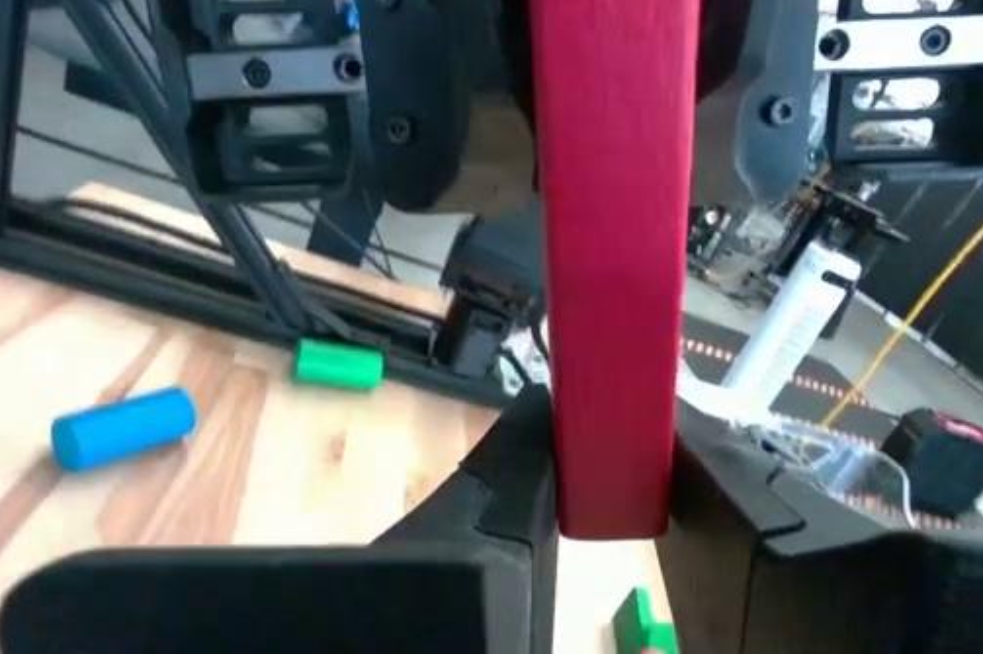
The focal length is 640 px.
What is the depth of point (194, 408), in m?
0.40
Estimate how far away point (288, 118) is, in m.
0.15
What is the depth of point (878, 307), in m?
4.91
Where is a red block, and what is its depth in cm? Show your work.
Position in the image: (616, 245)
Endpoints: (546, 245), (684, 245)
Size in pixels = 684 − 546 = 138 px
True size ≈ 1.5 cm
Depth = focal length × true size ÷ size in pixels = 640 × 1.5 ÷ 138 = 7.0 cm
